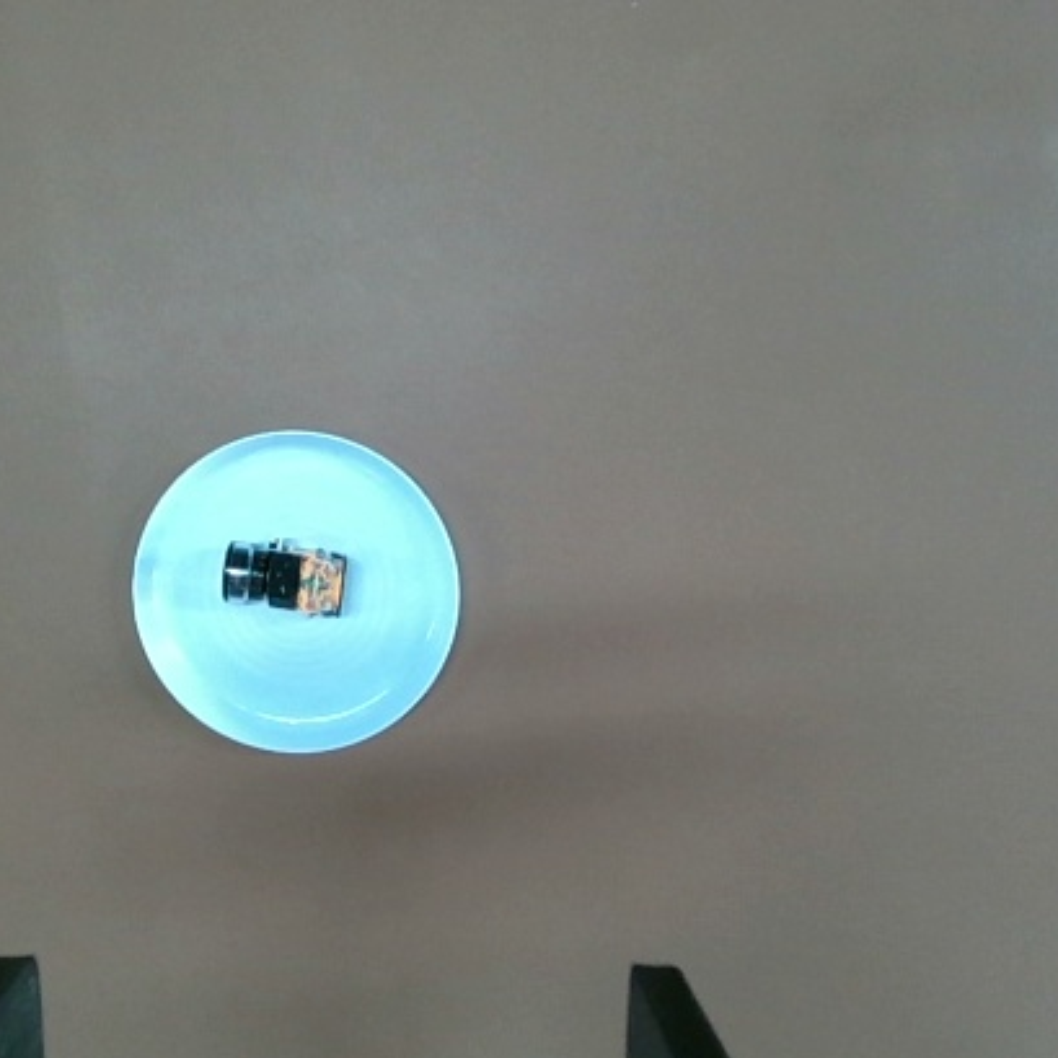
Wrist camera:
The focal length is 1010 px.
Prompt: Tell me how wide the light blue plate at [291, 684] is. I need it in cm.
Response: 18.6 centimeters

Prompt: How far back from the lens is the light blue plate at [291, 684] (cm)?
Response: 59.6 centimeters

